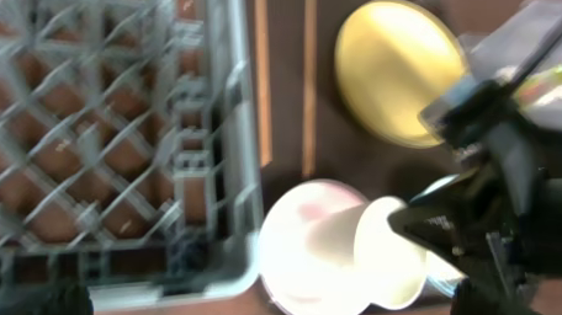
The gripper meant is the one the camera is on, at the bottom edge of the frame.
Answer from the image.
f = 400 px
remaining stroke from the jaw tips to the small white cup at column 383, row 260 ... 15 cm.
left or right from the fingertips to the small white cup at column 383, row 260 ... Right.
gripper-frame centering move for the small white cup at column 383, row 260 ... 8 cm right / 11 cm down.
